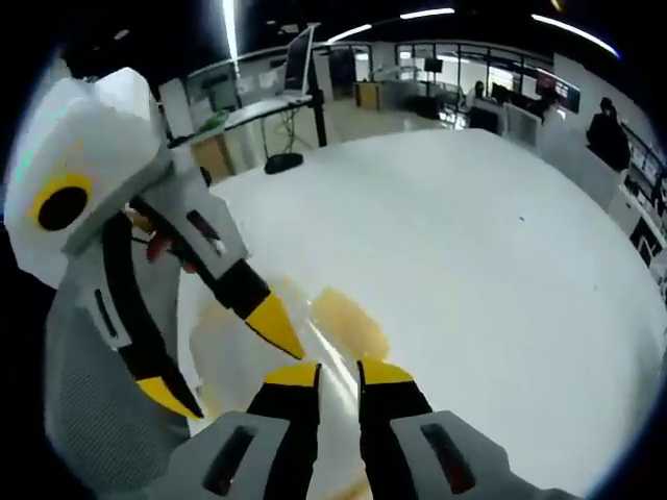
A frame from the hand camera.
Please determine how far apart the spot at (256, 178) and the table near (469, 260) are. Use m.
0.486

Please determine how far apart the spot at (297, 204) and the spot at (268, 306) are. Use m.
0.301

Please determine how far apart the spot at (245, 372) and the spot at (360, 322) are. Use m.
0.135

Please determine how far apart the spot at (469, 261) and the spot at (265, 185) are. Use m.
0.428

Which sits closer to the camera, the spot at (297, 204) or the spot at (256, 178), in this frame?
spot at (297, 204)

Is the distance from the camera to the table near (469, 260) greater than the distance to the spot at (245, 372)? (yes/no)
yes

